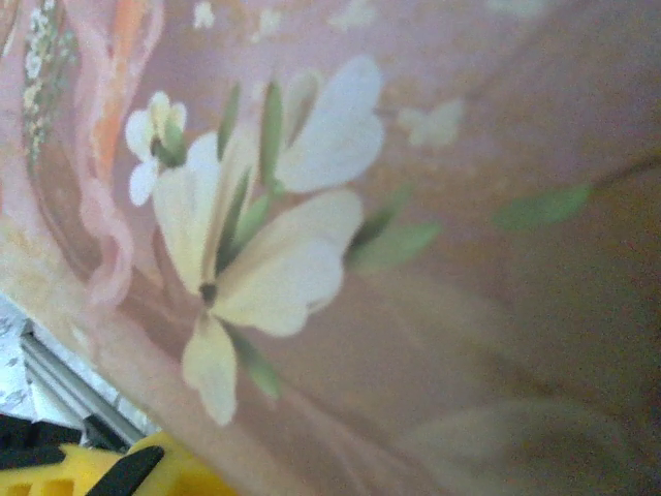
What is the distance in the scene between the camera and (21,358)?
572 mm

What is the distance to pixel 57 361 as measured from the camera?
0.482 meters

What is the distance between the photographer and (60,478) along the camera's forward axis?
5.24 inches

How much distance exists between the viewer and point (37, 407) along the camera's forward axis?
0.583 metres

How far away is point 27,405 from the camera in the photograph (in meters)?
0.590

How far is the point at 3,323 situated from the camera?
0.545 metres

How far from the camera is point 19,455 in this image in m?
0.138

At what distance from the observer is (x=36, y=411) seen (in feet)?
1.939

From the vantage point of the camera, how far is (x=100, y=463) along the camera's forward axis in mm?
137
